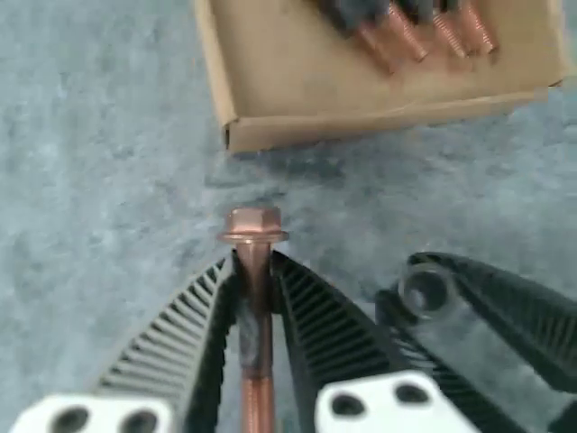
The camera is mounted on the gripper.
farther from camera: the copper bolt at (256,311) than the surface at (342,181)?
no

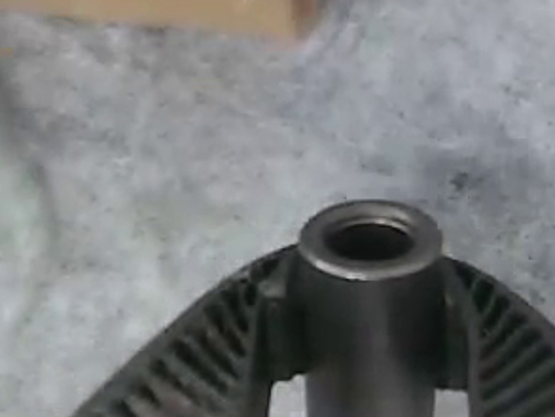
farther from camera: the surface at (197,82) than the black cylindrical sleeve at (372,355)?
yes

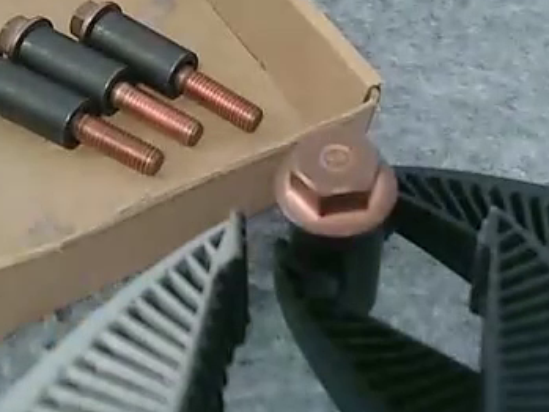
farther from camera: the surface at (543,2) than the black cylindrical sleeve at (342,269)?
yes

